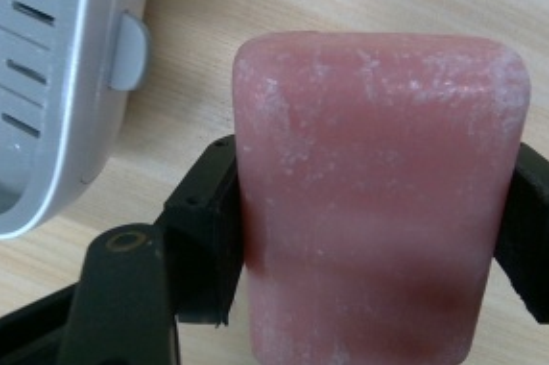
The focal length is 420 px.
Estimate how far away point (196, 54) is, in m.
0.150
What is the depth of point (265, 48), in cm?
7.0
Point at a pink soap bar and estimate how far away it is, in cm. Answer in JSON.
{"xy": [381, 116], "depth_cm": 6.9}
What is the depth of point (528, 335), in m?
0.176
